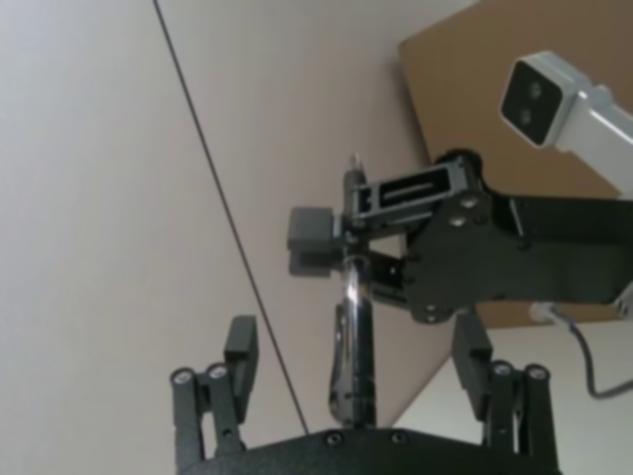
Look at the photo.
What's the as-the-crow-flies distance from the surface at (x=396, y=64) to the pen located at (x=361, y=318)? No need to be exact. Around 28in
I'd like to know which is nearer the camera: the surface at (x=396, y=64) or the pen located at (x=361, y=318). The pen located at (x=361, y=318)
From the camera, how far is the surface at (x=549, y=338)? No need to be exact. Around 28in
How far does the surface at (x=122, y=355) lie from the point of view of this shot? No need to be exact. Around 16in
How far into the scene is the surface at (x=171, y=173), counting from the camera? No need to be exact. Around 18in
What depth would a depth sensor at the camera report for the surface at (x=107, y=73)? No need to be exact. Around 17in
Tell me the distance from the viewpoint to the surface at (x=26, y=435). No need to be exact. Around 13in
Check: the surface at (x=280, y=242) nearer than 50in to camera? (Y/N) Y
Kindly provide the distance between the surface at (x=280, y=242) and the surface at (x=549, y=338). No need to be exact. Around 17in
